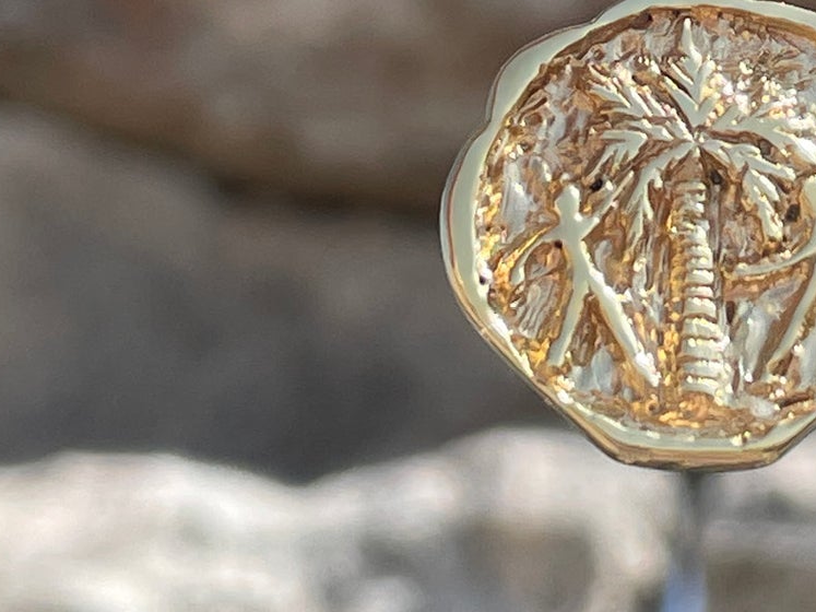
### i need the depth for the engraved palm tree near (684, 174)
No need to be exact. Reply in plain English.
From where the picture was taken, the engraved palm tree near (684, 174) is about 5 in away.

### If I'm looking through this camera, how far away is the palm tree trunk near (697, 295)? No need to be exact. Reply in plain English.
The depth at the palm tree trunk near (697, 295) is 5 in.

